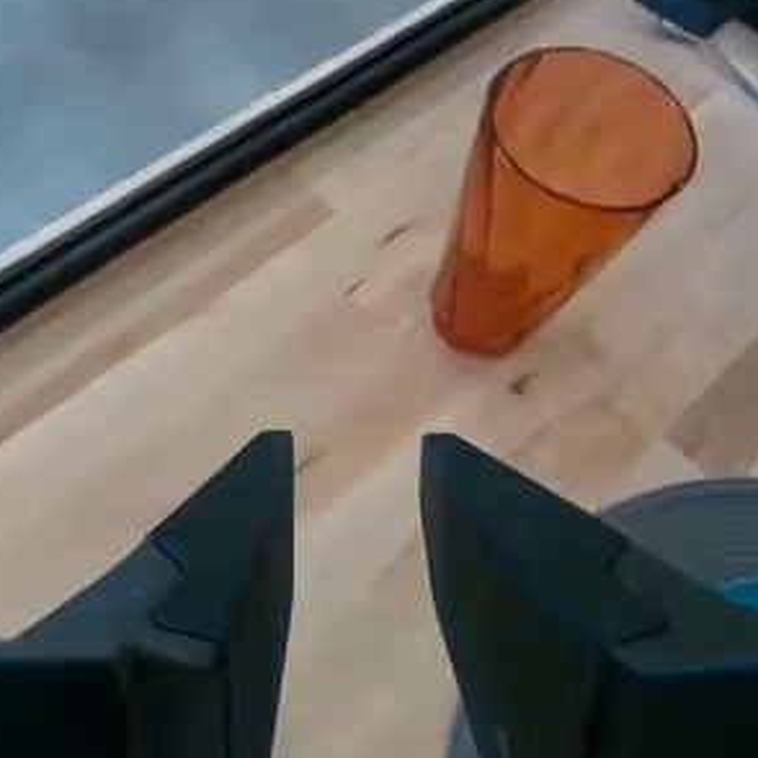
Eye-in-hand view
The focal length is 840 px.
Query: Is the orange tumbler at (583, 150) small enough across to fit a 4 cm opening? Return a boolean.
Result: false
